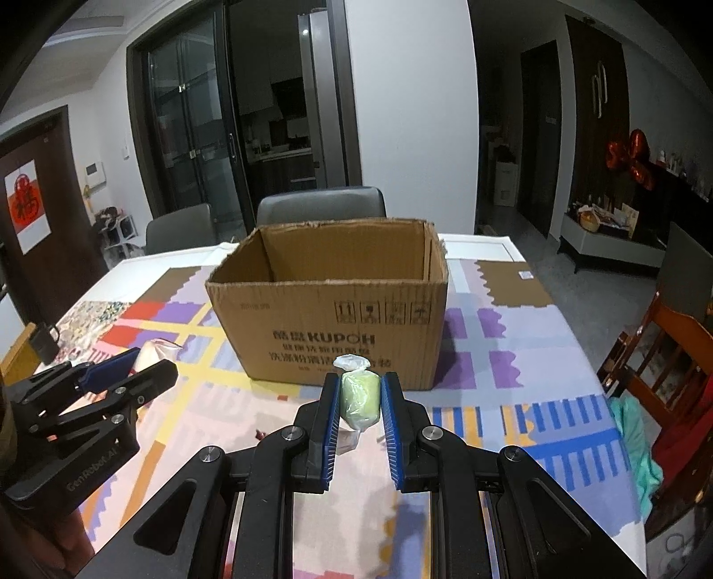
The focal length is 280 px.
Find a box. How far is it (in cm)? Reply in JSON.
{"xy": [303, 294], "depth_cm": 23.1}
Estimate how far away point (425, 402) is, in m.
0.291
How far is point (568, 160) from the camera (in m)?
1.602
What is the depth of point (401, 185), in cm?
128.6
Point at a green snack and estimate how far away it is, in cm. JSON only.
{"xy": [360, 403], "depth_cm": 11.0}
